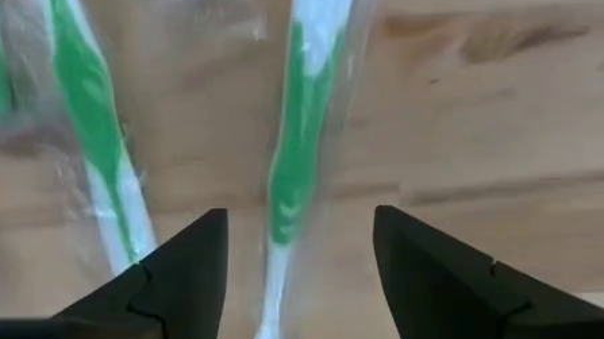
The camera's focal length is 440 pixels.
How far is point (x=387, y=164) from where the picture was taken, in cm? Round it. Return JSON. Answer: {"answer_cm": 12}
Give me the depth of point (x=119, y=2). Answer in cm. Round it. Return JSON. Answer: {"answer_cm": 10}
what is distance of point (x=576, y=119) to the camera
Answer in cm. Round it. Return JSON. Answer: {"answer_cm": 12}
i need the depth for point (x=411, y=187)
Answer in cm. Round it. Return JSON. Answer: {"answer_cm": 13}
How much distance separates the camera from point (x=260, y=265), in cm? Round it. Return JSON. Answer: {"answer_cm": 13}
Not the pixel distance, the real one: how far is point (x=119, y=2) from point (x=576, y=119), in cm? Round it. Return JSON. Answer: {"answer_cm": 12}
